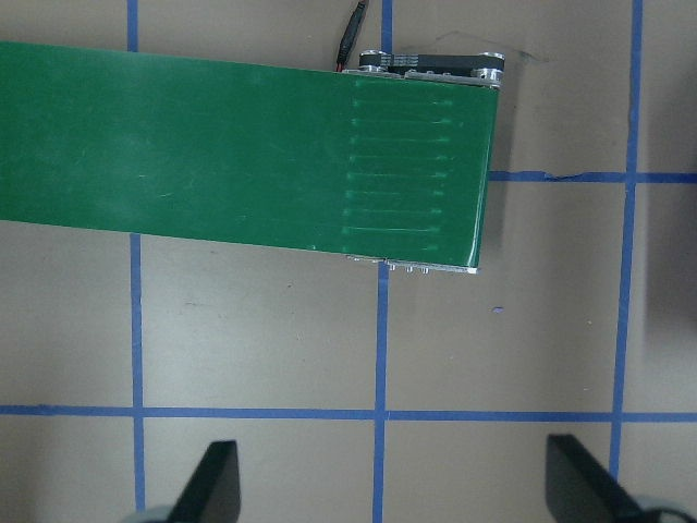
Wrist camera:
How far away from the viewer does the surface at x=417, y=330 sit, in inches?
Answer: Roughly 19.8 in.
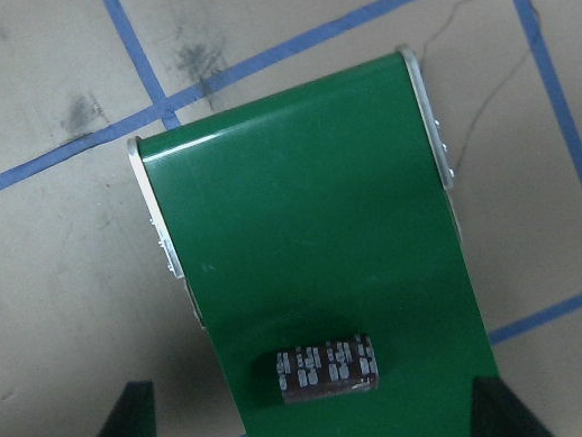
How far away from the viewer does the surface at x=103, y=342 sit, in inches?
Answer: Roughly 14.6 in.
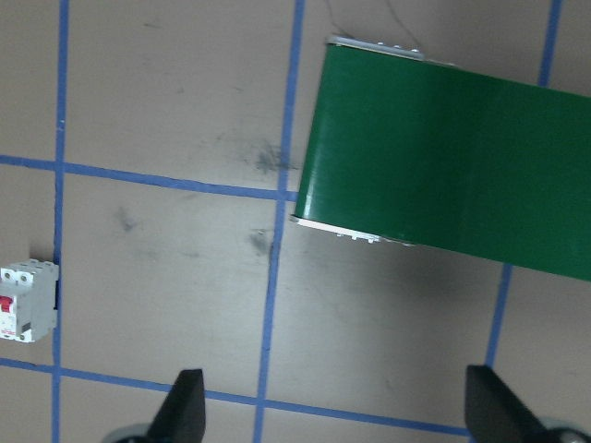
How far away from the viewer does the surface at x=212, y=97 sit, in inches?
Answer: Roughly 17.7 in.
